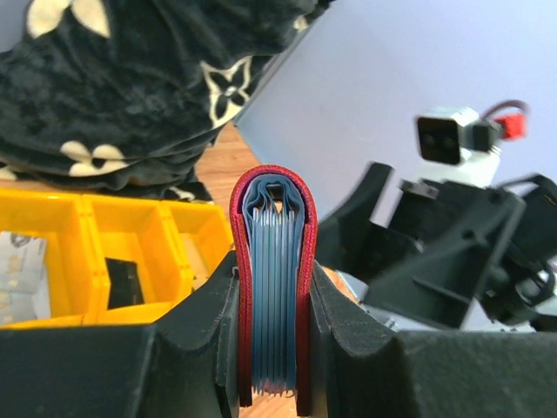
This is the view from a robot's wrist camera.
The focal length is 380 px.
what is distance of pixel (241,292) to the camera 0.11 m
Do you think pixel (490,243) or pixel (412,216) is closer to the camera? Pixel (490,243)
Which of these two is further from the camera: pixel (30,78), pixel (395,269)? Pixel (30,78)
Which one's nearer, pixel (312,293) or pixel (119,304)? Pixel (312,293)
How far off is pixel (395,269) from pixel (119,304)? 0.43 m
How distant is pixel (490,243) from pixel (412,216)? 0.08 m
